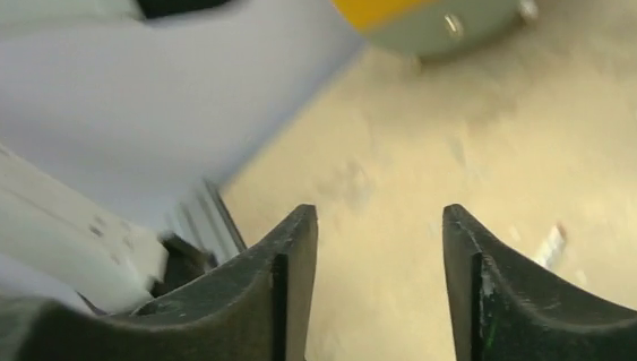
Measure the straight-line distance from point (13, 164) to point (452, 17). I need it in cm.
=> Roughly 43.8cm.
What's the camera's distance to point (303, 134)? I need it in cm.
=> Close to 70.7cm.
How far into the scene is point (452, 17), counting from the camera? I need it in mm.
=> Approximately 537mm.
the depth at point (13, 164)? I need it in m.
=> Somewhere near 0.376m.
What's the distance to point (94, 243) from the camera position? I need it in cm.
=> 40.8cm from the camera.
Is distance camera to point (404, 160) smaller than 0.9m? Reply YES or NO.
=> YES
